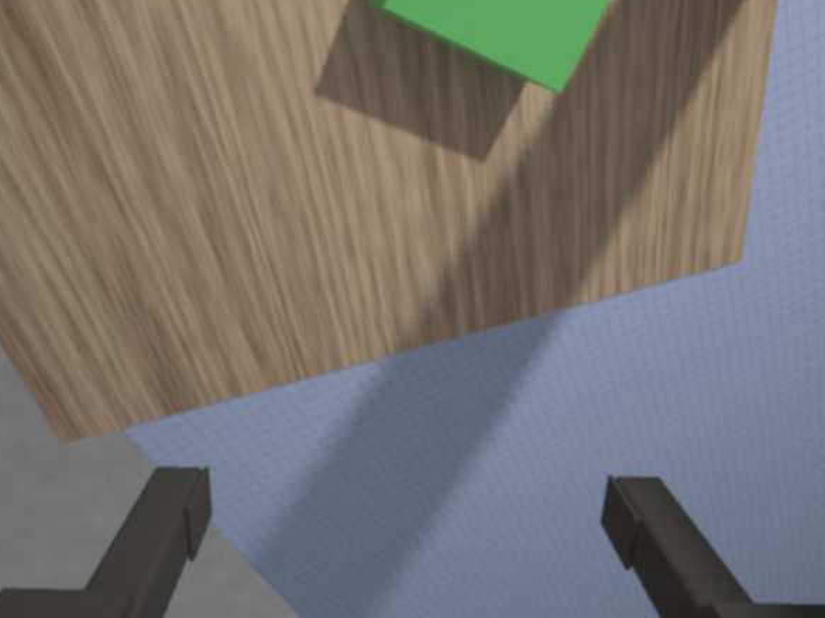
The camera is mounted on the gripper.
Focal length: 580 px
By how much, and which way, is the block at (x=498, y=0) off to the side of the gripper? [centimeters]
4.3 cm to the right to line up with the block at (x=498, y=0).

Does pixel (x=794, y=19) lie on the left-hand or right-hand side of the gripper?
Right, as far as I can tell.

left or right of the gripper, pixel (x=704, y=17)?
My answer: right.

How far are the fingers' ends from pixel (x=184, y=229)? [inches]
It's 8.1 in.

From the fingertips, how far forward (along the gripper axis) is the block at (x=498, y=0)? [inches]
That'd be 5.8 in.

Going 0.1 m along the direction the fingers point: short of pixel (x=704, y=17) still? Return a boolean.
True

